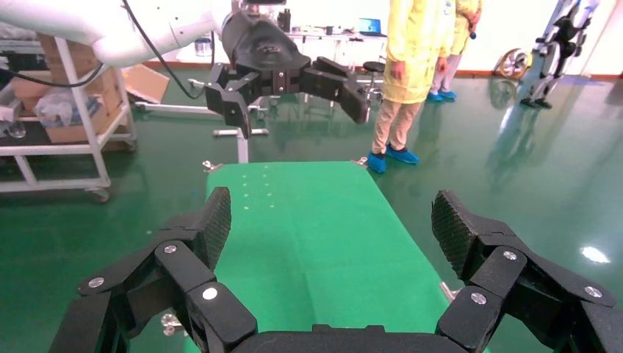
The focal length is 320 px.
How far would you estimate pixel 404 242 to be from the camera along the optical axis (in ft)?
3.131

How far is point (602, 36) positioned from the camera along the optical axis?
5.026 m

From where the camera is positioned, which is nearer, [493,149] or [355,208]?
[355,208]

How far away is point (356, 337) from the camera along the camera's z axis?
0.226 feet

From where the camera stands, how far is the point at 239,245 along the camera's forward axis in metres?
0.955

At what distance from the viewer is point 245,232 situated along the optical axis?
1.006 meters

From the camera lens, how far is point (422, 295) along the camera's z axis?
0.796m

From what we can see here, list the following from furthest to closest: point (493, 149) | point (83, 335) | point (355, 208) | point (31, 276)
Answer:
1. point (493, 149)
2. point (31, 276)
3. point (355, 208)
4. point (83, 335)

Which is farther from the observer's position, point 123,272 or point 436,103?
point 436,103

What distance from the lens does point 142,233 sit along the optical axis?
1.904 meters

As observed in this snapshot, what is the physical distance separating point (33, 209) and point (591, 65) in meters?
7.487

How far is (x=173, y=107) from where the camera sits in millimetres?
3407

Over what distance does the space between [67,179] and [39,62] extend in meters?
0.782

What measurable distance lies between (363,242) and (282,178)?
458mm

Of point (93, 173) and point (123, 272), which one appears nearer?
point (123, 272)

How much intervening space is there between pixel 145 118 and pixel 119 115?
1.029 meters

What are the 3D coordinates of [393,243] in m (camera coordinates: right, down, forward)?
(0.238, 0.188, 0.955)

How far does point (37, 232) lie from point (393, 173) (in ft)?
8.438

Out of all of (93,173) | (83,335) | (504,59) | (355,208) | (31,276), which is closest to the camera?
(83,335)

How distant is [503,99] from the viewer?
444.3 centimetres

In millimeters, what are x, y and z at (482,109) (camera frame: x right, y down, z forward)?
(2202, -925, 4163)

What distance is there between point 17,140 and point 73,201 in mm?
482

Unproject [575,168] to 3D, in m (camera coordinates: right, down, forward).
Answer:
(2.426, -0.111, 2.939)
